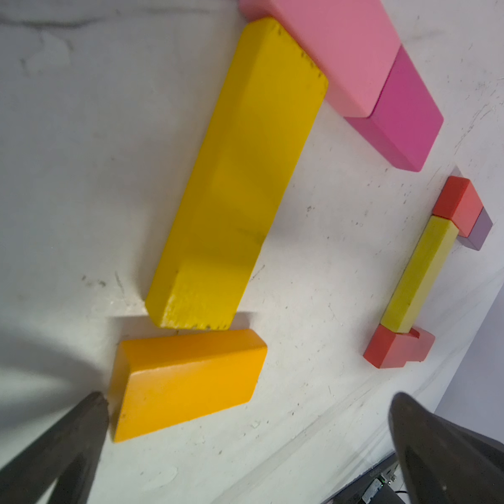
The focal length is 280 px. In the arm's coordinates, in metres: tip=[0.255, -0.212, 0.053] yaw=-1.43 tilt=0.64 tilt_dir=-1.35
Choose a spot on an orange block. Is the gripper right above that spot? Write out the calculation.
Orange block: at (190, 384)
Where the gripper would land: (219, 367)
Gap right in the picture ~ -0.011 m
Gap up in the picture ~ -0.001 m
Picture right, in the arm's axes = (cos(yaw), sin(yaw)) = (cos(-1.43), sin(-1.43)) = (0.140, -0.990)
Picture up, in the arm's axes = (-sin(yaw), cos(yaw)) = (0.990, 0.140)
Move = gap right * picture right + gap up * picture up = -0.011 * (0.140, -0.990) + (-0.001) * (0.990, 0.140) = (-0.003, 0.011) m
Target = tip + move = (0.255, -0.212) + (-0.003, 0.011) = (0.252, -0.201) m
Distance to move = sqrt((-0.003)**2 + 0.011**2) = 0.011 m
Lined up (within 0.02 m)? 0.011 < 0.02, so yes
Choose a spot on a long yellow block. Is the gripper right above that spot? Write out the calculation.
Long yellow block: at (238, 175)
Where the gripper would land: (219, 367)
Gap right in the picture ~ 0.010 m
Gap up in the picture ~ 0.068 m
Picture right, in the arm's axes = (cos(yaw), sin(yaw)) = (cos(-1.43), sin(-1.43)) = (0.140, -0.990)
Picture up, in the arm's axes = (-sin(yaw), cos(yaw)) = (0.990, 0.140)
Move = gap right * picture right + gap up * picture up = 0.010 * (0.140, -0.990) + 0.068 * (0.990, 0.140) = (0.069, 0.000) m
Target = tip + move = (0.255, -0.212) + (0.069, 0.000) = (0.324, -0.212) m
Distance to move = sqrt(0.069**2 + 0.000**2) = 0.069 m
Lined up (within 0.02 m)? 0.069 >= 0.02, so no
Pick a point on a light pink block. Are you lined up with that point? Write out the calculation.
Light pink block: at (335, 52)
Where the gripper would land: (219, 367)
Gap right in the picture ~ 0.047 m
Gap up in the picture ~ 0.101 m
Picture right, in the arm's axes = (cos(yaw), sin(yaw)) = (cos(-1.43), sin(-1.43)) = (0.140, -0.990)
Picture up, in the arm's axes = (-sin(yaw), cos(yaw)) = (0.990, 0.140)
Move = gap right * picture right + gap up * picture up = 0.047 * (0.140, -0.990) + 0.101 * (0.990, 0.140) = (0.107, -0.032) m
Target = tip + move = (0.255, -0.212) + (0.107, -0.032) = (0.362, -0.244) m
Distance to move = sqrt(0.107**2 + (-0.032)**2) = 0.112 m
Lined up (within 0.02 m)? 0.112 >= 0.02, so no
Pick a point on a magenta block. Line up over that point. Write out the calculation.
Magenta block: at (400, 117)
Where the gripper would land: (219, 367)
Gap right in the picture ~ 0.095 m
Gap up in the picture ~ 0.084 m
Picture right, in the arm's axes = (cos(yaw), sin(yaw)) = (cos(-1.43), sin(-1.43)) = (0.140, -0.990)
Picture up, in the arm's axes = (-sin(yaw), cos(yaw)) = (0.990, 0.140)
Move = gap right * picture right + gap up * picture up = 0.095 * (0.140, -0.990) + 0.084 * (0.990, 0.140) = (0.096, -0.082) m
Target = tip + move = (0.255, -0.212) + (0.096, -0.082) = (0.351, -0.294) m
Distance to move = sqrt(0.096**2 + (-0.082)**2) = 0.126 m
Lined up already (within 0.02 m)? 0.126 >= 0.02, so no
